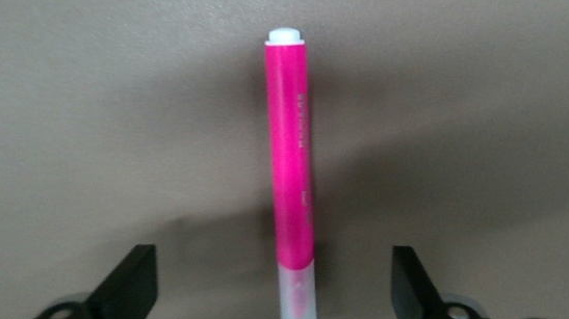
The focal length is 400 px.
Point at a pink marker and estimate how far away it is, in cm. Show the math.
Pixel: (284, 47)
Edge pixels: (273, 187), (310, 186)
Apparent span = √((310 - 273)² + (187 - 186)²) = 37 px
Actual span ≈ 1.4 cm
Distance = focal length × actual span / apparent span = 400 × 1.4 / 37 = 15.1 cm
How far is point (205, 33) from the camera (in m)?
0.16
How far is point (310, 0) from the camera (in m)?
0.16
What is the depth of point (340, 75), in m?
0.16
